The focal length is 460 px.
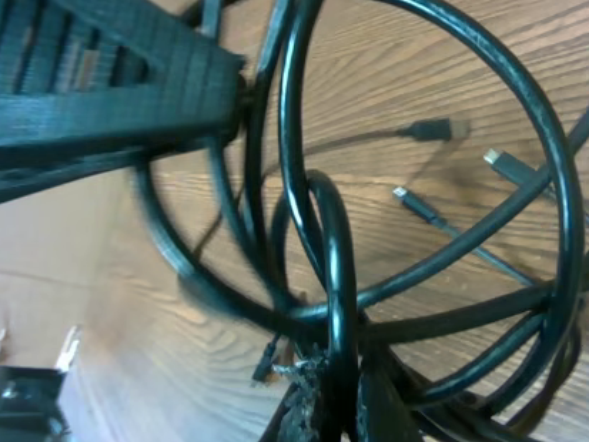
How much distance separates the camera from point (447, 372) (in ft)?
0.88

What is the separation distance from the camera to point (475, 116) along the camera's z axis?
29.4cm

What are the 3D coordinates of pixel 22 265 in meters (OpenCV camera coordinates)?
(-0.455, 0.075, 0.846)

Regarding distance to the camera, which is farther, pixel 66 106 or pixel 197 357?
pixel 197 357

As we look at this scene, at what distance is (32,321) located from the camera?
861 millimetres

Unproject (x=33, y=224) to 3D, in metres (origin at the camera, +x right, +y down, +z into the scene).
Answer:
(-0.441, 0.005, 0.851)

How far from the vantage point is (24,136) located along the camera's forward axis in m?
0.08

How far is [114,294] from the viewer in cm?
80.0

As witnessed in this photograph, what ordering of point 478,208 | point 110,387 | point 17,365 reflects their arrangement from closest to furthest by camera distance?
point 478,208 → point 110,387 → point 17,365

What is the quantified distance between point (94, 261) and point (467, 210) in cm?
79.2

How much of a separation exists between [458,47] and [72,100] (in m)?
0.30

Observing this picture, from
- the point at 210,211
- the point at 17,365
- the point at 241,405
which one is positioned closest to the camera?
the point at 241,405

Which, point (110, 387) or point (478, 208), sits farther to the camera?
point (110, 387)

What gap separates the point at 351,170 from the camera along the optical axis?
386 mm

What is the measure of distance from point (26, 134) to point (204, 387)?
44.8cm

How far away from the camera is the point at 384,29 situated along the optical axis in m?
0.40

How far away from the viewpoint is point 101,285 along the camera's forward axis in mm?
874

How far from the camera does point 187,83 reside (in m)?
0.09

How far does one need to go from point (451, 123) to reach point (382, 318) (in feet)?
0.47

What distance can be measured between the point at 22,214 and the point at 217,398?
22.25 inches

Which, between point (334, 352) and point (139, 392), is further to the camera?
point (139, 392)

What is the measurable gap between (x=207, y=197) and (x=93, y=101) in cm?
52.5

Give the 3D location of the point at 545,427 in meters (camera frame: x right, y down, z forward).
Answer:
(0.123, 0.102, 0.215)
